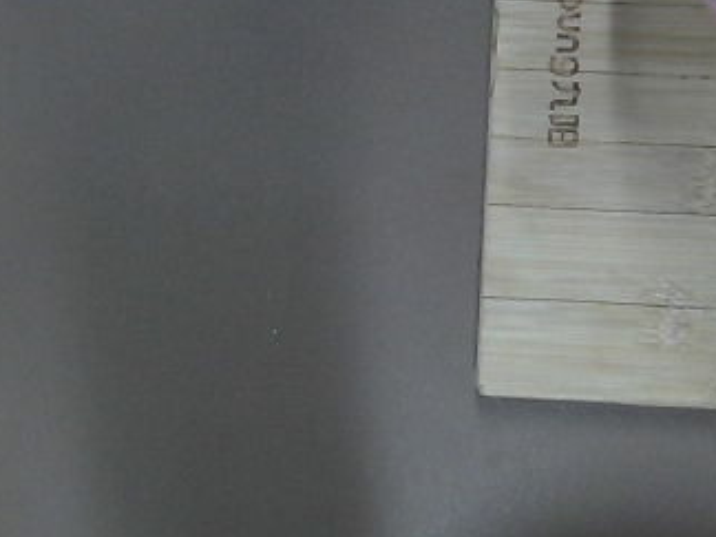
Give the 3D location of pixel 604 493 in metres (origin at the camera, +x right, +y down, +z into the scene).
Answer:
(0.085, 0.078, 0.352)

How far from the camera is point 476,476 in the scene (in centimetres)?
35.6

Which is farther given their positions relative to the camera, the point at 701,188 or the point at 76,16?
the point at 76,16

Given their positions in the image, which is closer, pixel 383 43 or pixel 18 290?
pixel 383 43

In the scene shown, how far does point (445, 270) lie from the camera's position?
1.148 ft

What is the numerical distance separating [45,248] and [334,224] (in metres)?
0.102

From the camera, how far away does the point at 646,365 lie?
33.6 cm

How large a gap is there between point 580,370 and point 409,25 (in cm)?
12.9

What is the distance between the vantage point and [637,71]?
32.6 centimetres

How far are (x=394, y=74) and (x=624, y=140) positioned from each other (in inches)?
3.15

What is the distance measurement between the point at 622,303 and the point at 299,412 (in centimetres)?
11.7

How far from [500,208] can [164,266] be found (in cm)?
11.8

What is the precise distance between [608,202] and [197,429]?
163 millimetres

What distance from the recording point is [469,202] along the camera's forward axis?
347 mm

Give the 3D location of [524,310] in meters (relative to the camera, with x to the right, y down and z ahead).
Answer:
(0.056, 0.014, 0.338)

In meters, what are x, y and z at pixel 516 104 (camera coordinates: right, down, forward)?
(0.052, -0.054, 0.332)

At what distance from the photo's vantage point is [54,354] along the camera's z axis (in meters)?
0.368

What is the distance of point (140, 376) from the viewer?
36.5 centimetres

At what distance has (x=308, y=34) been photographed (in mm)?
347

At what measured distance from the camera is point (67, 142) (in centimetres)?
36.0
